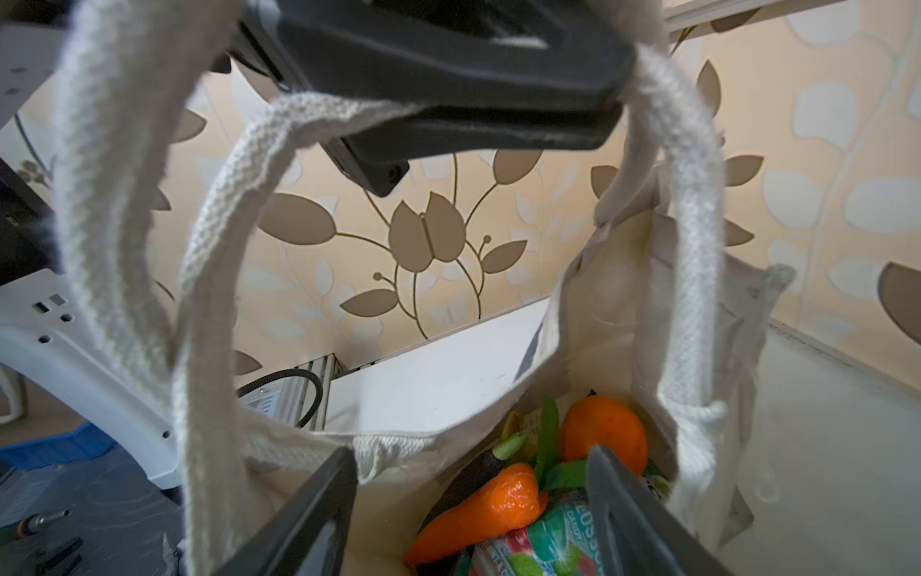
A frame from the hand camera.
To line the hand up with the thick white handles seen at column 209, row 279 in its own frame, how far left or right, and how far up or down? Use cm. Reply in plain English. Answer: The alignment correction needed for the thick white handles seen at column 209, row 279 in the end effector's frame is 6.9 cm left and 4.9 cm up.
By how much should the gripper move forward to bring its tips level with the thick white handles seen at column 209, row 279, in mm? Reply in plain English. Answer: Along the tool axis, the thick white handles seen at column 209, row 279 sits beyond the tool tip by 16 mm.
